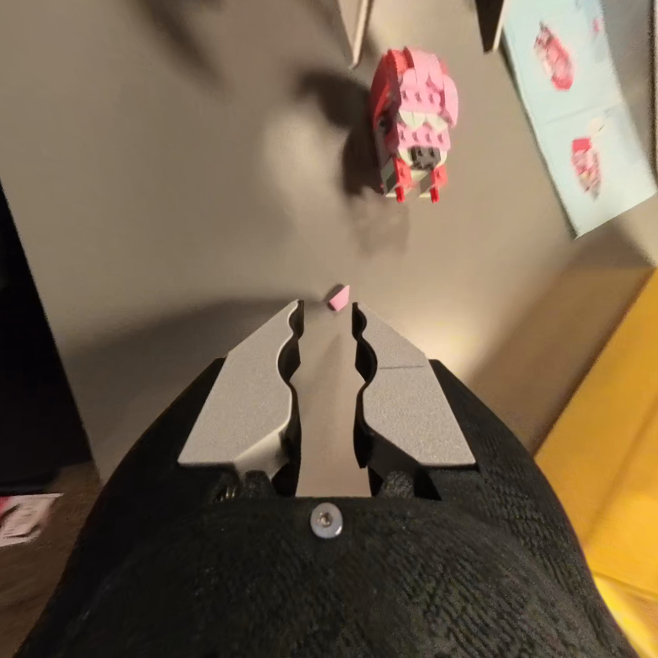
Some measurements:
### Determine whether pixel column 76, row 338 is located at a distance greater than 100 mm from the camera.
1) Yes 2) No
1

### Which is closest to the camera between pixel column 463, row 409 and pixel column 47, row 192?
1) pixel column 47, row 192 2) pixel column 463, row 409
2

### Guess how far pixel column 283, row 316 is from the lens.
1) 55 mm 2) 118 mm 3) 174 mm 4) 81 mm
2

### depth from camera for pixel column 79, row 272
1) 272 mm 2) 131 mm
2

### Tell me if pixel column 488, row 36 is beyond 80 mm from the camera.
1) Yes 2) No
1

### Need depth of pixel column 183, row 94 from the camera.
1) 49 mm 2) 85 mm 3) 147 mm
3

